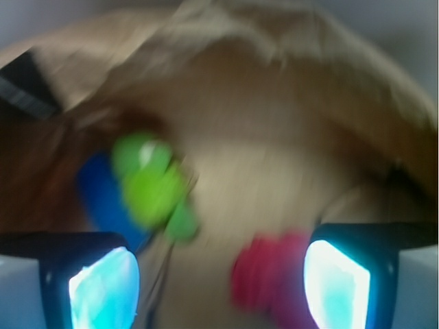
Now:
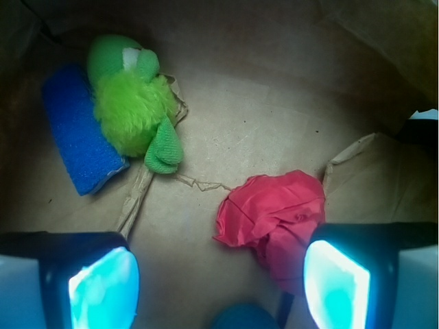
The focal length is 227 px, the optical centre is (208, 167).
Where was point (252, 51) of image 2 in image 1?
[247, 123]
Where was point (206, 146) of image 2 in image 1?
[216, 206]
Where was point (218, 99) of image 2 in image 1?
[222, 164]
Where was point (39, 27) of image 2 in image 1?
[65, 125]
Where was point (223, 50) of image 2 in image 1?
[222, 123]
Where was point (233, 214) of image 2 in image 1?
[242, 272]
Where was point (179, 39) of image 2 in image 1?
[184, 118]
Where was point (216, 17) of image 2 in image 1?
[213, 102]
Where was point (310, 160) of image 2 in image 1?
[307, 210]
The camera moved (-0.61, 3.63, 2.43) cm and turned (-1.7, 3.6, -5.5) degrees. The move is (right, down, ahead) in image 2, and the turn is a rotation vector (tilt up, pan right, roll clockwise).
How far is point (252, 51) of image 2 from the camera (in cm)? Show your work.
In image 1: (247, 123)
Lens distortion: small
Without the rotation = (247, 123) rotated by (1.7, -3.6, 5.5) degrees = (237, 120)
Disparity in y = 120 - 51 = 69 px
Pixels from centre = 120 - 167 = -47 px
Depth = (focal length × move down - pixels from centre × move ahead) / disparity = (227 × 3.63 - (-47) × 2.43) / 69 = (824.01 - (-114.21)) / 69 = 938.22 / 69 = 13.6 cm
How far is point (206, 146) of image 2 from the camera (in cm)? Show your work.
In image 1: (216, 206)
Lens distortion: small
Without the rotation = (216, 206) rotated by (1.7, -3.6, 5.5) degrees = (198, 199)
Disparity in y = 199 - 146 = 53 px
Pixels from centre = 199 - 167 = 32 px
Depth = (focal length × move down - pixels from centre × move ahead) / disparity = (227 × 3.63 - 32 × 2.43) / 53 = (824.01 - 77.76) / 53 = 746.25 / 53 = 14.1 cm
